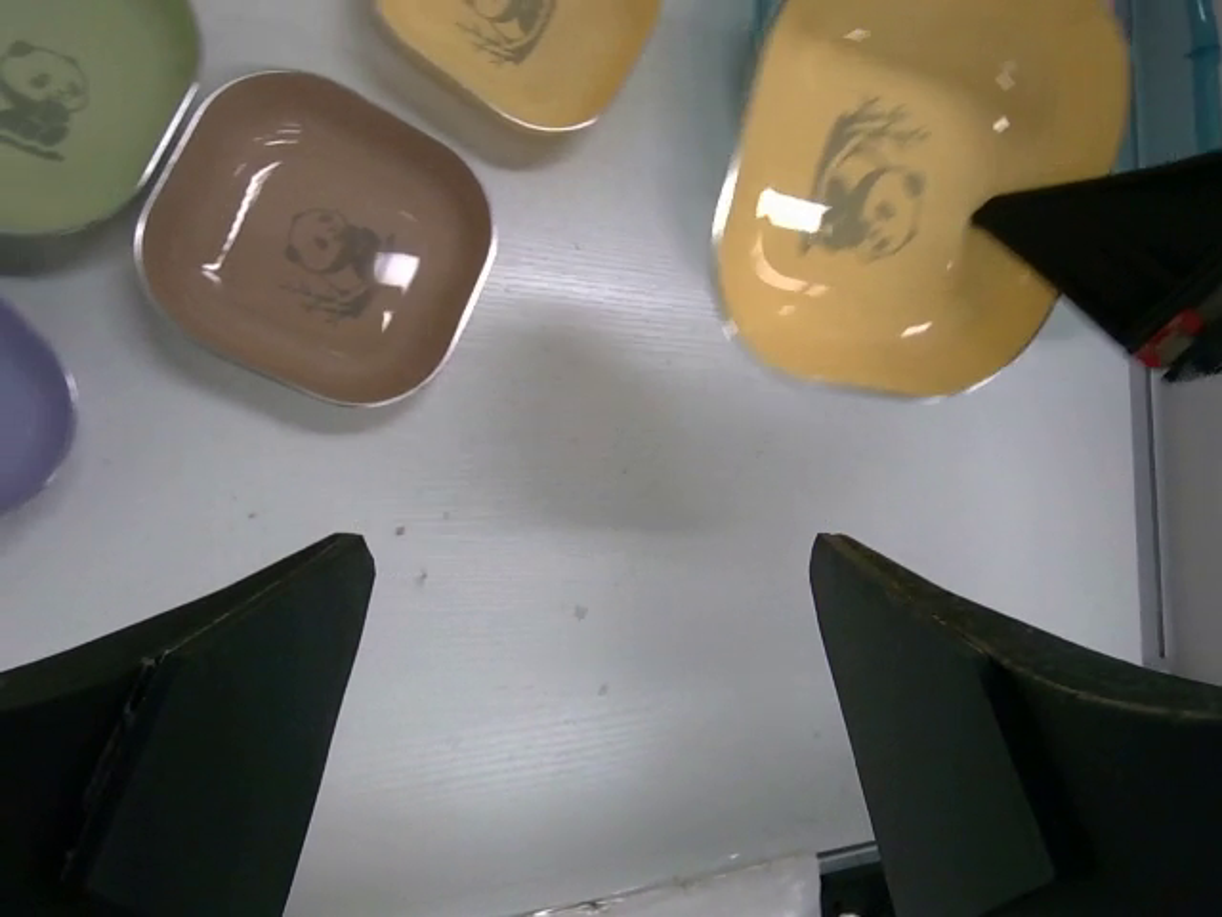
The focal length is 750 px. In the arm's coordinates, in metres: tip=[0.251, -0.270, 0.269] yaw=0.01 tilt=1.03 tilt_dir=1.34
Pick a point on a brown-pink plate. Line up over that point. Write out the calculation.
Brown-pink plate: at (316, 239)
Spot straight below the gripper: (421, 543)
Error right in the picture: about -0.056 m
Error up in the picture: about 0.153 m
Picture right, in the arm's axes = (cos(yaw), sin(yaw)) = (cos(0.01), sin(0.01)) = (1.000, 0.010)
Picture up, in the arm's axes = (-sin(yaw), cos(yaw)) = (-0.010, 1.000)
Move = error right * picture right + error up * picture up = -0.056 * (1.000, 0.010) + 0.153 * (-0.010, 1.000) = (-0.058, 0.152) m
Goal = tip + move = (0.251, -0.270) + (-0.058, 0.152) = (0.193, -0.118) m
Distance to move = sqrt((-0.058)^2 + 0.152^2) = 0.163 m
Lined up already (within 0.02 m)? 0.163 >= 0.02, so no
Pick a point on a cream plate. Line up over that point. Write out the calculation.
Cream plate: at (898, 113)
Spot straight below the gripper: (421, 543)
Error right in the picture: about 0.140 m
Error up in the picture: about 0.155 m
Picture right, in the arm's axes = (cos(yaw), sin(yaw)) = (cos(0.01), sin(0.01)) = (1.000, 0.010)
Picture up, in the arm's axes = (-sin(yaw), cos(yaw)) = (-0.010, 1.000)
Move = error right * picture right + error up * picture up = 0.140 * (1.000, 0.010) + 0.155 * (-0.010, 1.000) = (0.138, 0.156) m
Goal = tip + move = (0.251, -0.270) + (0.138, 0.156) = (0.389, -0.114) m
Distance to move = sqrt(0.138^2 + 0.156^2) = 0.208 m
Lined up already (within 0.02 m)? 0.208 >= 0.02, so no
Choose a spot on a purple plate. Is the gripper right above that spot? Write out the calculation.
Purple plate: at (35, 386)
Spot straight below the gripper: (421, 543)
Error right in the picture: about -0.167 m
Error up in the picture: about 0.069 m
Picture right, in the arm's axes = (cos(yaw), sin(yaw)) = (cos(0.01), sin(0.01)) = (1.000, 0.010)
Picture up, in the arm's axes = (-sin(yaw), cos(yaw)) = (-0.010, 1.000)
Move = error right * picture right + error up * picture up = -0.167 * (1.000, 0.010) + 0.069 * (-0.010, 1.000) = (-0.168, 0.067) m
Goal = tip + move = (0.251, -0.270) + (-0.168, 0.067) = (0.083, -0.203) m
Distance to move = sqrt((-0.168)^2 + 0.067^2) = 0.181 m
Lined up (within 0.02 m)? 0.181 >= 0.02, so no
